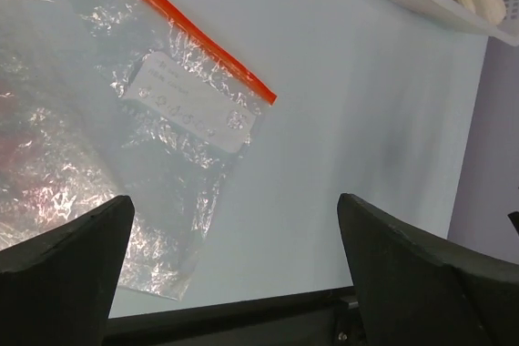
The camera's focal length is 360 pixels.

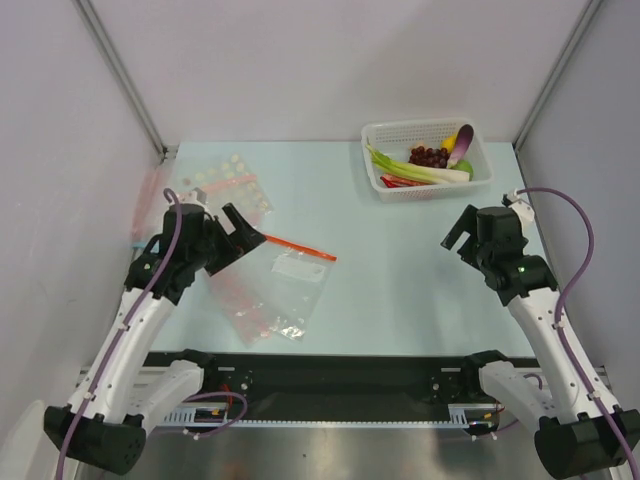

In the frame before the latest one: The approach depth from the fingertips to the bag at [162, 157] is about 141 millimetres.
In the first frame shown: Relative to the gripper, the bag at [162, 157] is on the left.
